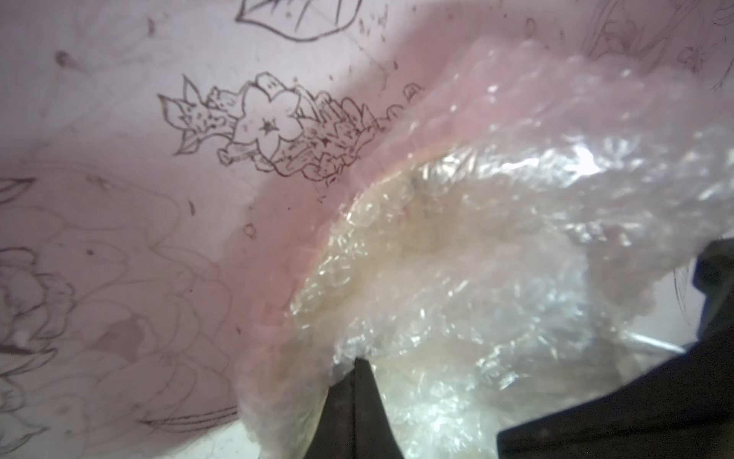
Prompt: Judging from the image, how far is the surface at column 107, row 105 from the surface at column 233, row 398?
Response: About 9.0 cm

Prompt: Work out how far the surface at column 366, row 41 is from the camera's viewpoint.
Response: About 8.2 cm

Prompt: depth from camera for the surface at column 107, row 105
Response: About 6.3 cm

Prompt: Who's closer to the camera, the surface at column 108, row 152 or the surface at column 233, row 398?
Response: The surface at column 108, row 152

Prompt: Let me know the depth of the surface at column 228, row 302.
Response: About 8.3 cm

